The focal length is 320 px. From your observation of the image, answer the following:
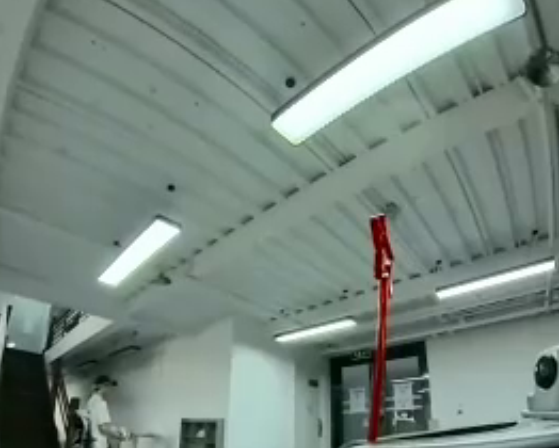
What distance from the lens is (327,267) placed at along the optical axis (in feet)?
12.451

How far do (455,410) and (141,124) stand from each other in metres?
5.602

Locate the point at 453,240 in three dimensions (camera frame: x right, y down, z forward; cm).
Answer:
(181.0, 7.9, 336.3)

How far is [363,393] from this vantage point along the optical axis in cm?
534.2

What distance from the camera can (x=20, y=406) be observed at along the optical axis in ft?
15.291

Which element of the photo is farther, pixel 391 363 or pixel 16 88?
pixel 391 363

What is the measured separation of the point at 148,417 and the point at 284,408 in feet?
7.855

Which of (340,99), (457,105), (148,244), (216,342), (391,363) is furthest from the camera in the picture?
(391,363)

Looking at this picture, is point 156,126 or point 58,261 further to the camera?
point 58,261

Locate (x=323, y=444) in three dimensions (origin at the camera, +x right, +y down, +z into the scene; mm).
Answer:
(942, 3842, 4902)

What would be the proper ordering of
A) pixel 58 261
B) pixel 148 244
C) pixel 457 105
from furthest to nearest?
pixel 58 261 > pixel 148 244 > pixel 457 105

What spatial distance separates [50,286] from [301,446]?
183.97 inches

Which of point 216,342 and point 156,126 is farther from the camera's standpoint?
point 216,342

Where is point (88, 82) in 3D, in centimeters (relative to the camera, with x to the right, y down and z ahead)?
(-106.2, -91.5, 178.4)

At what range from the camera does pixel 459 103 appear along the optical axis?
2.077 meters

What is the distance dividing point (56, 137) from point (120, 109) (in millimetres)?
539

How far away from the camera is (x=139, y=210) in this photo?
109.73 inches

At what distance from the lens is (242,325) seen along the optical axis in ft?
15.157

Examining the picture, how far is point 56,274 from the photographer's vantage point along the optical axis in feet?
11.638

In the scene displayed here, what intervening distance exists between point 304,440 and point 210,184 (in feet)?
14.616

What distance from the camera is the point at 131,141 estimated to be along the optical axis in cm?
219.3

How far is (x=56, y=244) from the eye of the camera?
10.015 feet

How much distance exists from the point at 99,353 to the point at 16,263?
124.61 inches
